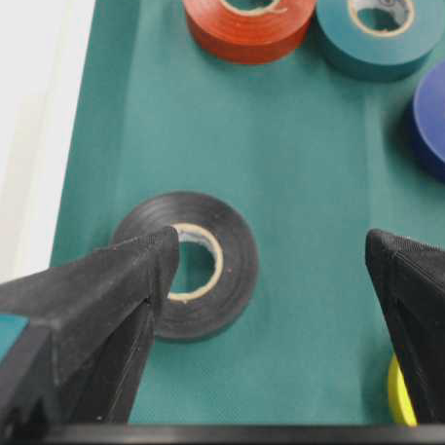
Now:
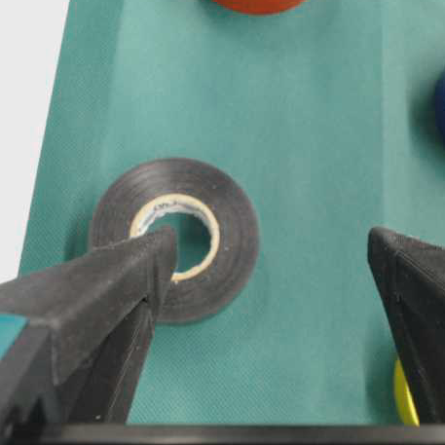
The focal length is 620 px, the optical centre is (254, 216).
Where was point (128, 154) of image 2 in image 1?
[139, 190]
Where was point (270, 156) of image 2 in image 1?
[266, 188]
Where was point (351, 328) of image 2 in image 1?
[345, 341]
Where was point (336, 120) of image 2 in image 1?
[325, 154]
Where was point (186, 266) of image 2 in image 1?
[193, 287]
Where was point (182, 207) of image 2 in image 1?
[189, 236]
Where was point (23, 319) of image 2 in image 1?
on the gripper
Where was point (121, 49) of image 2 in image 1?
[131, 98]
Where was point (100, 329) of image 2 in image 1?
on the gripper
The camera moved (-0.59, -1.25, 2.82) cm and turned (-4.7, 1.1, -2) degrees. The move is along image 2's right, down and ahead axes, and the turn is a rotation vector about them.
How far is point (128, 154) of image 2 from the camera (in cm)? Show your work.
In image 1: (139, 190)
Lens distortion: small
Corrected for the turn = (139, 190) rotated by (4.7, -1.1, 2) degrees = (128, 134)
Shift in y = 134 - 154 = -20 px
Pixels from centre = 134 - 216 = -82 px
Depth = (focal length × move down - pixels from centre × move ahead) / shift = (620 × (-1.25) - (-82) × 2.82) / (-20) = (-775 - (-231.24)) / (-20) = -543.76 / (-20) = 27.2 cm
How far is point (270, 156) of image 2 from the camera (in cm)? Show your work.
In image 1: (266, 188)
Lens distortion: small
Corrected for the turn = (266, 188) rotated by (4.7, -1.1, 2) degrees = (256, 137)
Shift in y = 137 - 156 = -19 px
Pixels from centre = 137 - 216 = -79 px
Depth = (focal length × move down - pixels from centre × move ahead) / shift = (620 × (-1.25) - (-79) × 2.82) / (-19) = (-775 - (-222.78)) / (-19) = -552.22 / (-19) = 29.1 cm
